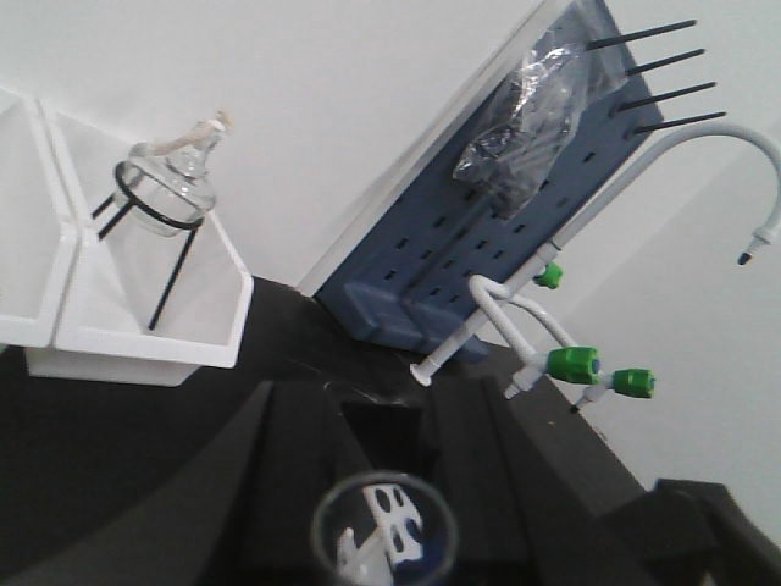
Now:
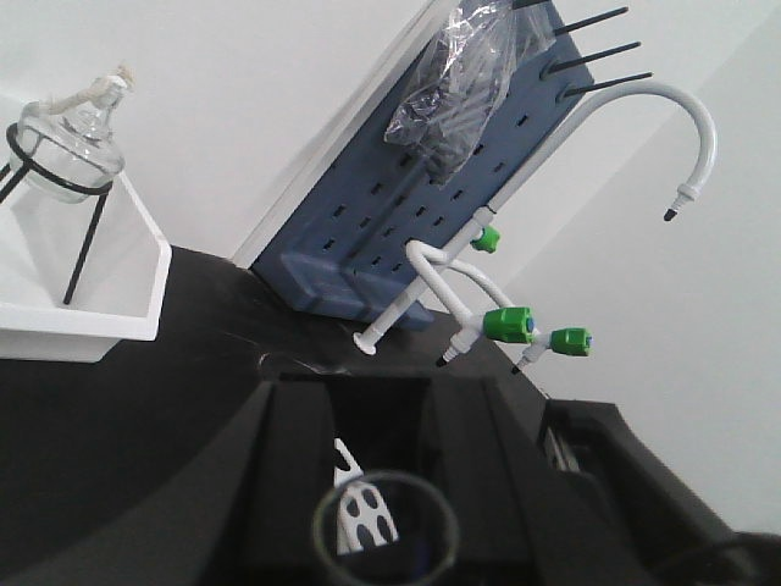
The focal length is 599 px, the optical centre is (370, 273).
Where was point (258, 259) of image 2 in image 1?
[322, 288]
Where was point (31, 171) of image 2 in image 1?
[134, 207]
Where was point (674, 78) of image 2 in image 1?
[746, 117]
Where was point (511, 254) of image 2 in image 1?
[569, 289]
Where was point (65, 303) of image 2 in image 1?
[150, 329]
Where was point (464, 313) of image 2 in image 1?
[527, 350]
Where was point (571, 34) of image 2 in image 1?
[644, 74]
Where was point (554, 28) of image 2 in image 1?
[627, 69]
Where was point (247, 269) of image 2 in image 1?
[311, 297]
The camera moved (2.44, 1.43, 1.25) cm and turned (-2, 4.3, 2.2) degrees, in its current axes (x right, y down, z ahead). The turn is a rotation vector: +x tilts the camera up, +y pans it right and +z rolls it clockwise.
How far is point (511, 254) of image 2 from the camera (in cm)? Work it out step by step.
In image 1: (569, 289)
Lens distortion: small
Corrected for the turn = (569, 289) rotated by (2, -4.3, -2.2) degrees = (520, 261)
Disparity in x = 520 - 511 = 9 px, too small to triangulate
Depth by eye: about 139.8 cm
